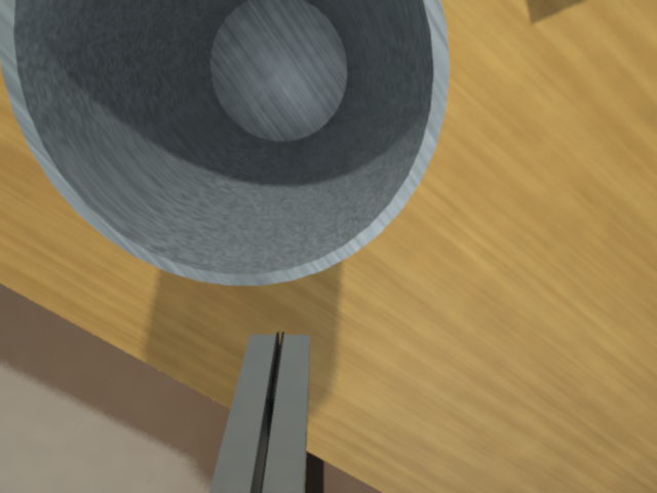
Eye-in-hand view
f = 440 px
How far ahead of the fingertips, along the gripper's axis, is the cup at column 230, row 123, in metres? 0.086 m
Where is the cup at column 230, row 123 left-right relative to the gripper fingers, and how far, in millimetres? left 26 mm
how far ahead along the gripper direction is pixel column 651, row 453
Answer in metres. 0.090 m
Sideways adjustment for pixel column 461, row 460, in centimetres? right 9.4 cm
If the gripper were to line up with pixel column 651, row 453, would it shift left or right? right
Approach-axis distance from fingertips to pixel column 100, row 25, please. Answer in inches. 0.8 in
